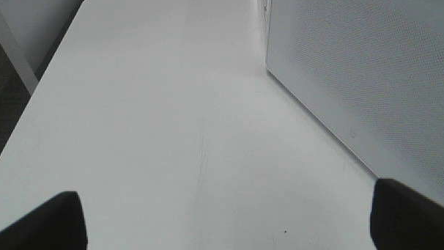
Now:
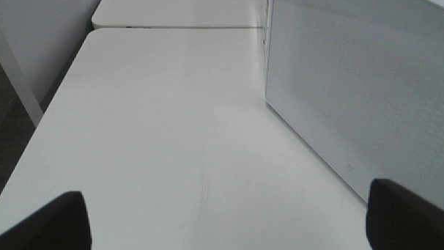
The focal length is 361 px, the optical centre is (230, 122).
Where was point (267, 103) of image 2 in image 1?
[268, 71]
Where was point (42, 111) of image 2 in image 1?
[37, 79]
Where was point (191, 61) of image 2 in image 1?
[189, 29]
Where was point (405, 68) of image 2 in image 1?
[412, 23]
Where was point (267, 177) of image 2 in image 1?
[267, 144]
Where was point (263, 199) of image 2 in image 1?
[263, 165]
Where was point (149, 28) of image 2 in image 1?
out of view
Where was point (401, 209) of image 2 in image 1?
on the gripper
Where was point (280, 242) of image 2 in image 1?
[280, 207]
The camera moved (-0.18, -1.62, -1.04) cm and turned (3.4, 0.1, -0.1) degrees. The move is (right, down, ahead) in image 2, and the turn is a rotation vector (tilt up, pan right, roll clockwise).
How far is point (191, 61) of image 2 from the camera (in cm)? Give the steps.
Match in image 1: (189, 29)
Lens distortion: small
Without the rotation = (189, 29) rotated by (-3.4, -0.1, 0.1) degrees = (189, 51)
Shift in y = 51 − 61 = -10 px
Pixels from centre = 51 − 122 = -71 px
Depth = (focal length × move down − pixels from centre × move ahead) / shift = (361 × (-1.62) − (-71) × (-1.04)) / (-10) = (-584.82 − 73.84) / (-10) = -658.66 / (-10) = 65.9 cm
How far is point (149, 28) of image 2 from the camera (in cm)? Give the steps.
Match in image 1: out of view, so can't triangulate
Depth by eye ≈ 74.4 cm
